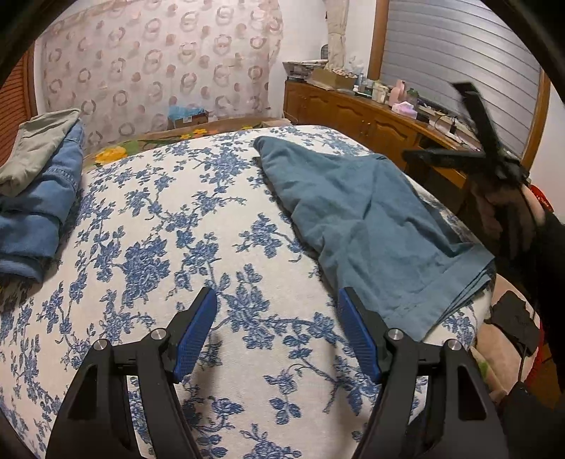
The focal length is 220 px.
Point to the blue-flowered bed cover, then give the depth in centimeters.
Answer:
[170,254], 17.5 centimeters

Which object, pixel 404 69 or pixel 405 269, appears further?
pixel 404 69

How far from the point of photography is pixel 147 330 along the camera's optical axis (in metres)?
0.125

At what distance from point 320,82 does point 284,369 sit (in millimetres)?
1986

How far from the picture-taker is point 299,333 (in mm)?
139

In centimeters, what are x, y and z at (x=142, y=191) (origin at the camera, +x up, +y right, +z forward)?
(5.8, -17.0, 23.5)

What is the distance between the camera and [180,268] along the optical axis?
166mm

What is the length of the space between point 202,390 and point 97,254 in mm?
162

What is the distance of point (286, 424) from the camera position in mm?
94

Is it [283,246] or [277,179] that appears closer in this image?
[283,246]

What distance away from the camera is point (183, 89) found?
56.13 inches

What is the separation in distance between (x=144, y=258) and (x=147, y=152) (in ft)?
0.823

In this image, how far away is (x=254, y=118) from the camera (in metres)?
1.356

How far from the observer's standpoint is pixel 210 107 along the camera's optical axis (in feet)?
5.365

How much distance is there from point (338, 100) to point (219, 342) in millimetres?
1719

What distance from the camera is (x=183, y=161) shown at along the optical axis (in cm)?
29.4

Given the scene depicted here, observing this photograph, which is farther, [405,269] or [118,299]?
[405,269]

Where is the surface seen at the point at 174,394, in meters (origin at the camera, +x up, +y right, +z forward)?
(-0.049, -0.032, 0.050)
